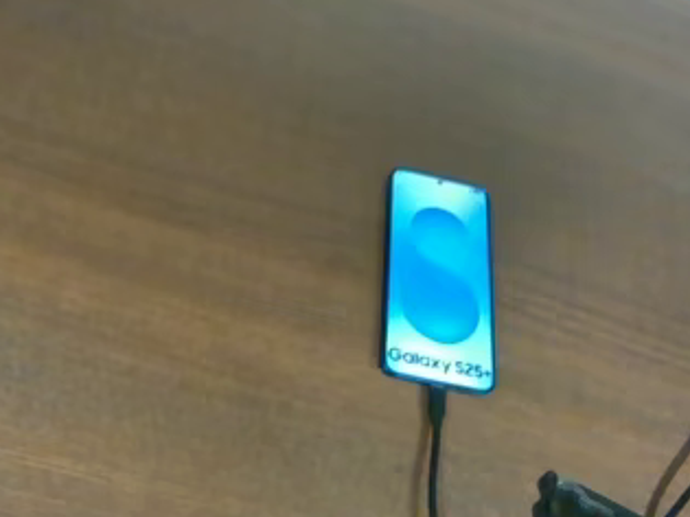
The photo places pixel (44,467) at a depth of thirty-five centimetres.
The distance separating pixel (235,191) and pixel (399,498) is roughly twenty-two centimetres.
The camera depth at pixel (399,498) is forty-two centimetres.
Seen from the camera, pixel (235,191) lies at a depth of forty-eight centimetres.
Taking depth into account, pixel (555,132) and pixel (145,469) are forty-two centimetres apart.
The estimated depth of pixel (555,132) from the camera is sixty-two centimetres.
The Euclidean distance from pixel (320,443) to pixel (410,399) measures seven centimetres.
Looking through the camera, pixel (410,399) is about forty-six centimetres away.
